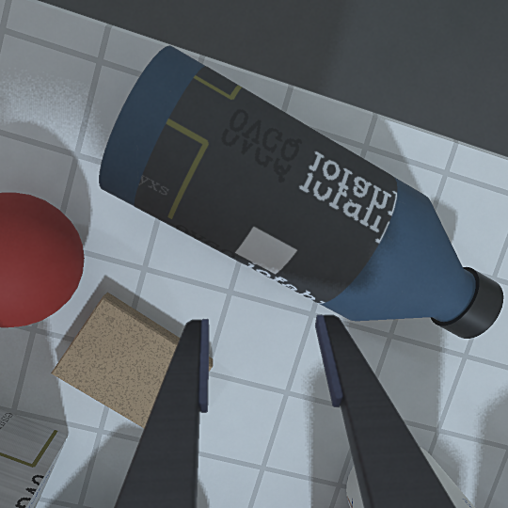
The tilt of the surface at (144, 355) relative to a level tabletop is 0 degrees.
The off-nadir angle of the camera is 10 degrees.
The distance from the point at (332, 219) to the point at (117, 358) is 4.9 inches.
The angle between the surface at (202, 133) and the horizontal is 9 degrees.
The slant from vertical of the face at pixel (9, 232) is 53 degrees.
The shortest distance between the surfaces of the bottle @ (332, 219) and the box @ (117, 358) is 2.0 inches.
